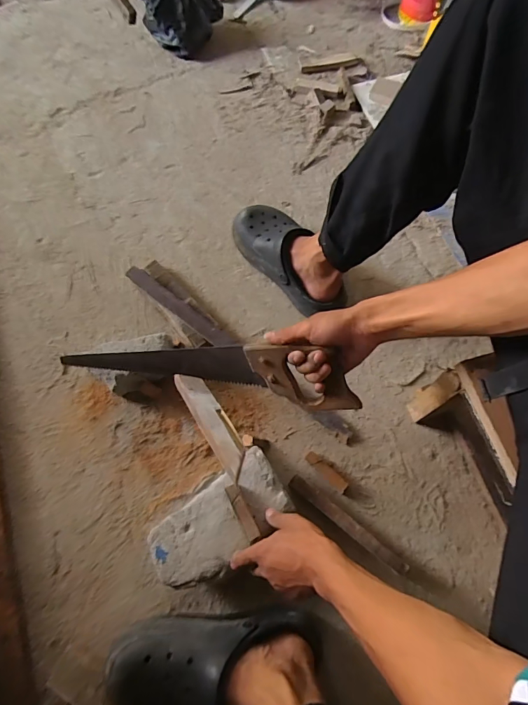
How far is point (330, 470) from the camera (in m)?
0.637
